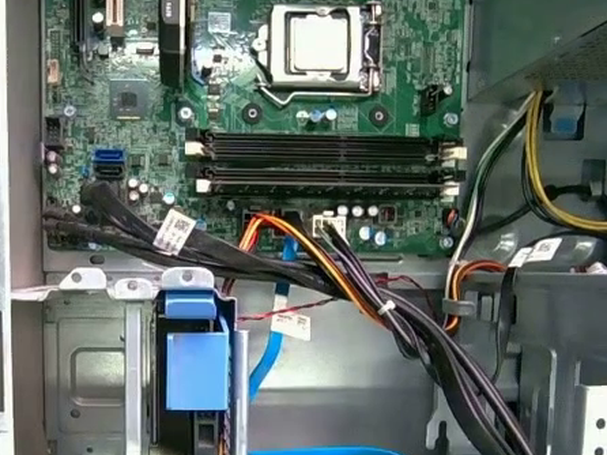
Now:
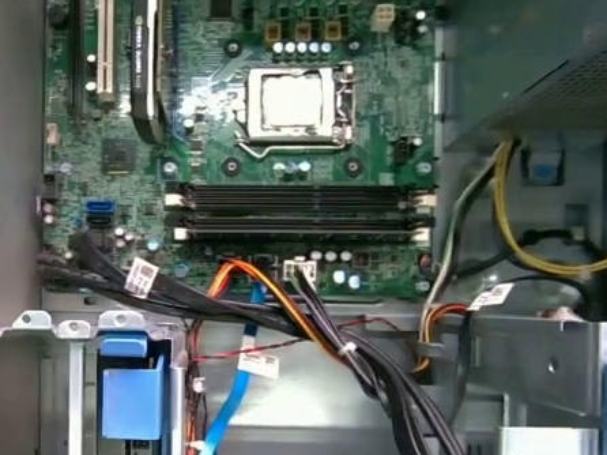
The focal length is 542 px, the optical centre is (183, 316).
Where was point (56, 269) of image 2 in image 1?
[71, 223]
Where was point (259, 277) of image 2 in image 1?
[292, 233]
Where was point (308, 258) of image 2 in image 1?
[336, 213]
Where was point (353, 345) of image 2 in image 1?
[392, 304]
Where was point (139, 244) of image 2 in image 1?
[152, 197]
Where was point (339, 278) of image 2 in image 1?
[365, 234]
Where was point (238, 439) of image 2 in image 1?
[261, 403]
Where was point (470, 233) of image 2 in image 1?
[492, 188]
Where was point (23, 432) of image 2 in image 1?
[33, 403]
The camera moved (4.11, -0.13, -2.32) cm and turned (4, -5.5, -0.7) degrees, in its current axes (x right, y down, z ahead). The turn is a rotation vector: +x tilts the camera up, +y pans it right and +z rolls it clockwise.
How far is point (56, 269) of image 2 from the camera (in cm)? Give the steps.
Match in image 1: (71, 223)
Lens distortion: small
With the camera's turn undone = (71, 223) rotated by (-4, 5.5, 0.7) degrees = (126, 262)
Parallax in x = 126 - 56 = 70 px
Pixels from centre = 126 - 183 = -57 px
Depth = (focal length × move right - pixels from centre × move ahead) / parallax = (542 × 4.11 - (-57) × (-2.32)) / 70 = (2227.62 - 132.24) / 70 = 2095.38 / 70 = 29.9 cm
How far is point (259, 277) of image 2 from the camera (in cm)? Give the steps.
Match in image 1: (292, 233)
Lens distortion: small
With the camera's turn undone = (292, 233) rotated by (-4, 5.5, 0.7) degrees = (347, 272)
Parallax in x = 347 - 259 = 88 px
Pixels from centre = 347 - 183 = 164 px
Depth = (focal length × move right - pixels from centre × move ahead) / parallax = (542 × 4.11 - 164 × (-2.32)) / 88 = (2227.62 - (-380.48)) / 88 = 2608.1 / 88 = 29.6 cm
